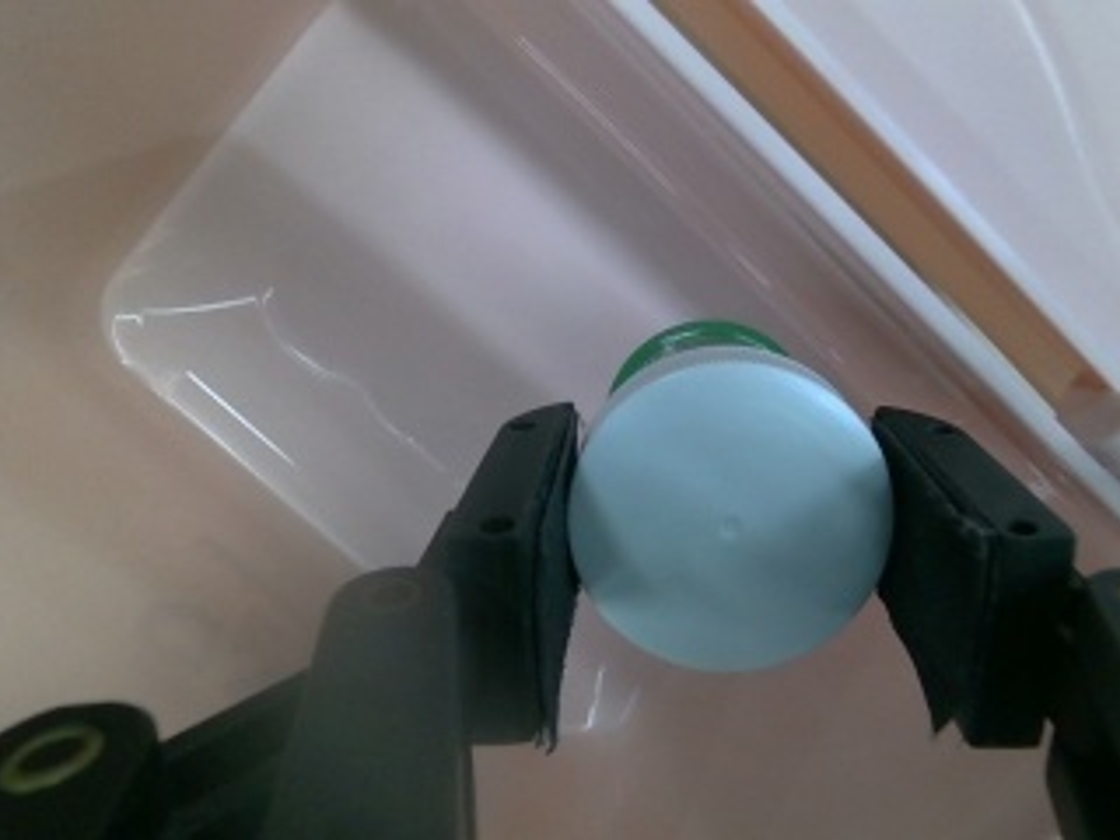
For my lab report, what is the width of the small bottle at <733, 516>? 0.038 metres, roughly.
